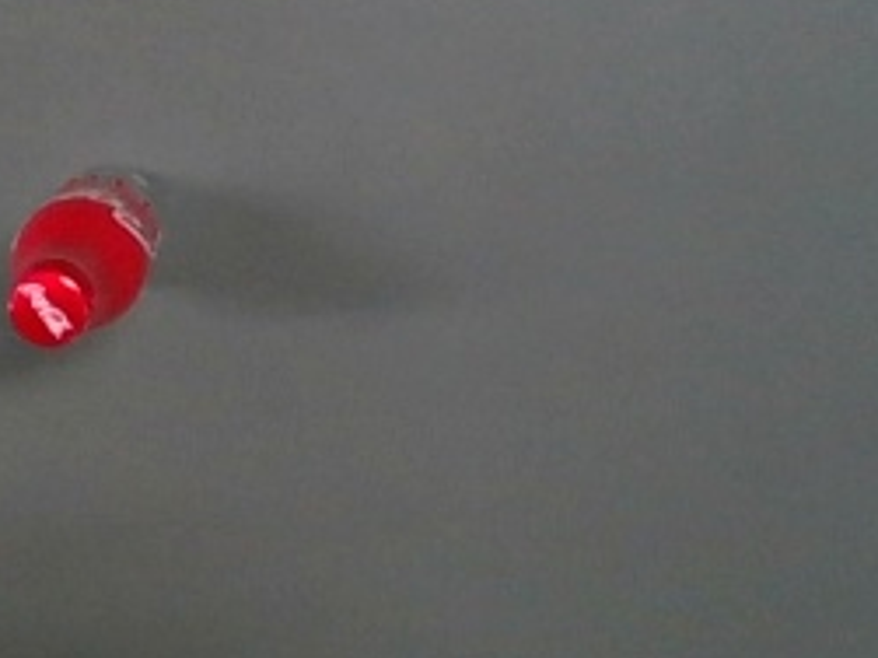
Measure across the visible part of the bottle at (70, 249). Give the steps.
Actual size ~ 5.4 cm
Edges: (34, 213), (128, 307)
Size in the image = sqrt((128 - 34)**2 + (307 - 213)**2) = 133 px
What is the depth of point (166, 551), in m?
0.645
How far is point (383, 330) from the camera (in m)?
0.634
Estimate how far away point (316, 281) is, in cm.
63.0
